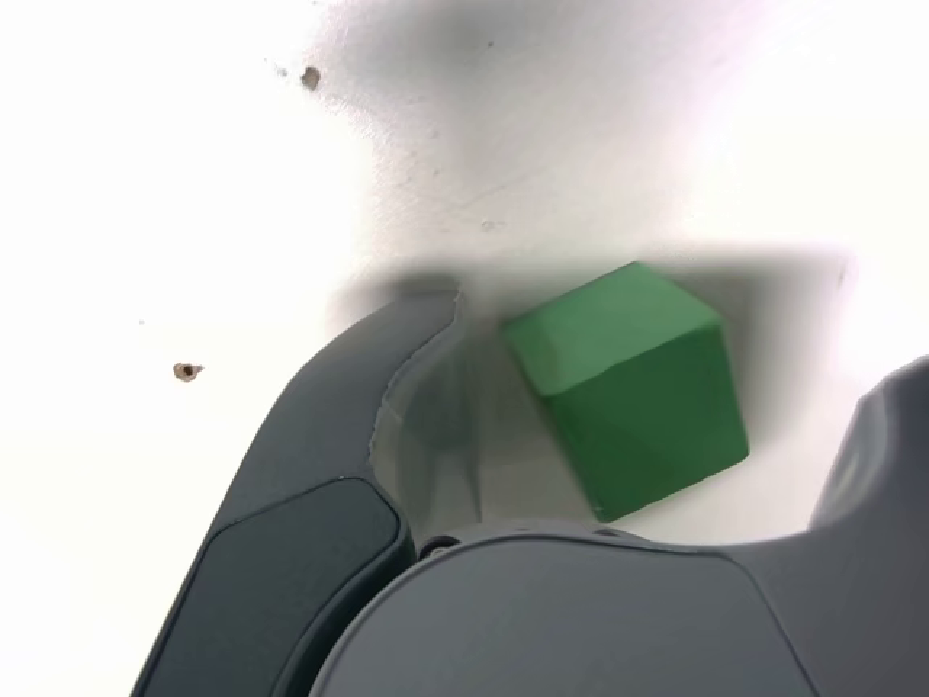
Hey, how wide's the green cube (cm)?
3.9 cm.
